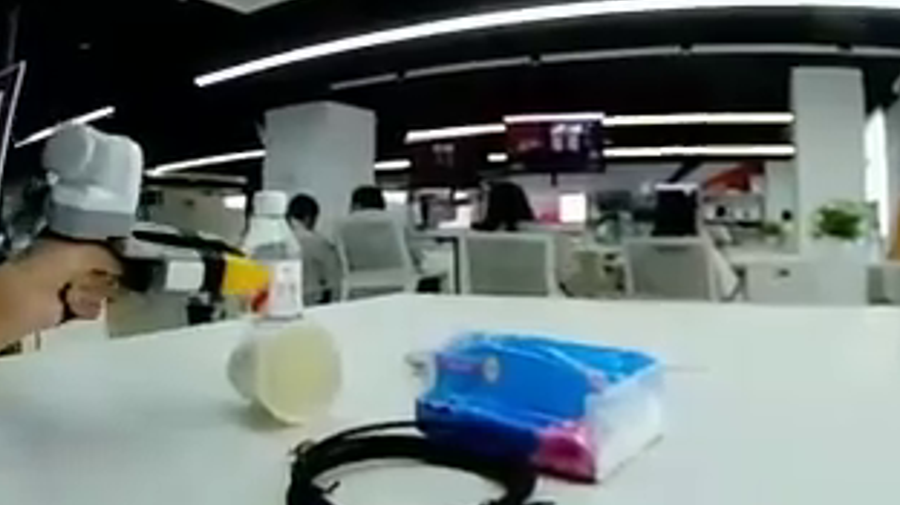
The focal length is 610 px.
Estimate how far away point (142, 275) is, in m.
0.364
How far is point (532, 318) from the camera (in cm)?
106.4
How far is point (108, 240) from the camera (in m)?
0.343
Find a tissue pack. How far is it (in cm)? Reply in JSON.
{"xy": [569, 405], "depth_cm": 35.2}
